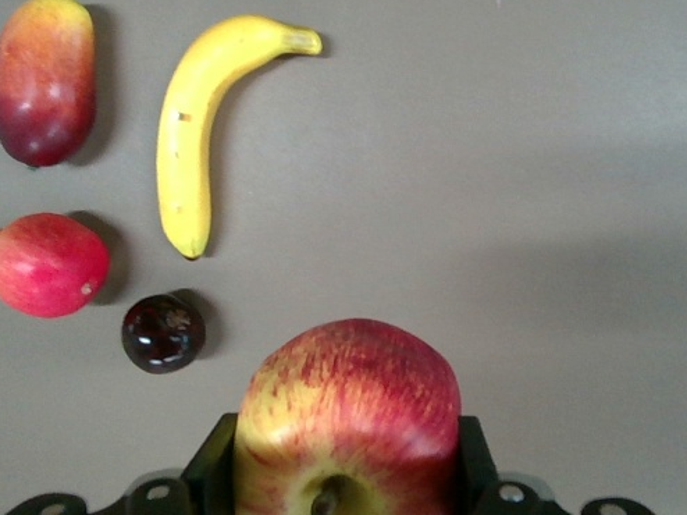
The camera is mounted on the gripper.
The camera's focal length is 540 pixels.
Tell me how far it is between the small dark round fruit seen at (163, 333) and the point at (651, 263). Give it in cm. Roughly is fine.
37 cm
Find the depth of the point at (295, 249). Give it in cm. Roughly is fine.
43 cm
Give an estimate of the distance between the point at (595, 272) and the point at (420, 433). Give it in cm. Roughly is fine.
32 cm
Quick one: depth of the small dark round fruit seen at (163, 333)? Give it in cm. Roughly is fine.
41 cm
